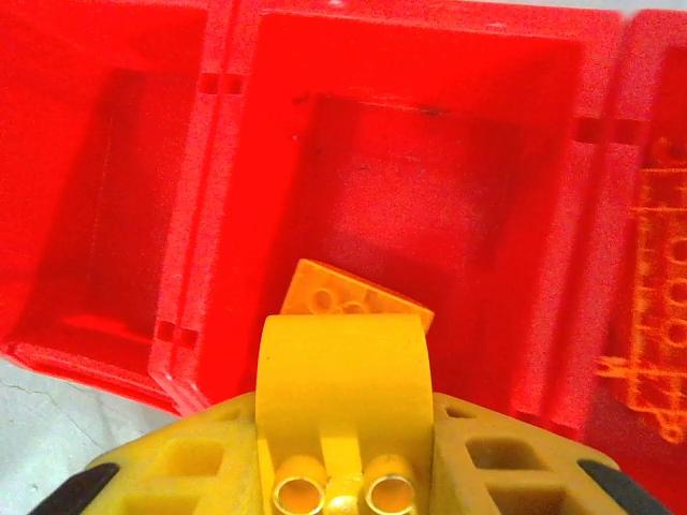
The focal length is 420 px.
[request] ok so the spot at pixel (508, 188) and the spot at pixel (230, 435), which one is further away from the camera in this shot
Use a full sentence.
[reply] Of the spot at pixel (508, 188) and the spot at pixel (230, 435), the one sitting further away is the spot at pixel (508, 188).
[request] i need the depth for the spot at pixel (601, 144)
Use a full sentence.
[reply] The depth of the spot at pixel (601, 144) is 120 millimeters.
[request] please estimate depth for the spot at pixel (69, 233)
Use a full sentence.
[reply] From the lens, the spot at pixel (69, 233) is about 230 millimeters away.
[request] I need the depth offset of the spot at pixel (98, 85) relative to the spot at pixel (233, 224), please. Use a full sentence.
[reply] How much farther the spot at pixel (98, 85) is than the spot at pixel (233, 224) from the camera: 76 millimeters.
